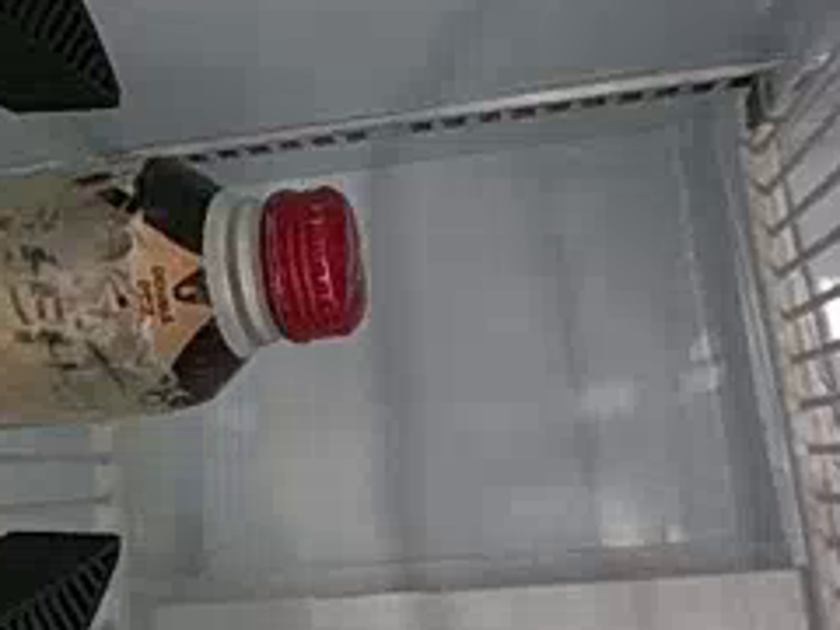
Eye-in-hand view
[request] From where this photo was taken, how far away is the red cap?
[reply] The red cap sits about 17.7 cm away.
[request] From where this photo was taken, how far away is the red-capped bottle?
[reply] The red-capped bottle sits about 16.9 cm away.
[request] Tell me the actual length of the red cap.
[reply] About 3.4 cm, I think.
[request] How long would a straight line from the red-capped bottle near (x=43, y=299) to the red cap near (x=309, y=229) be?
[reply] The distance is about 6.1 cm.
[request] Could you tell me the width of the red cap?
[reply] Around 2.4 cm across.
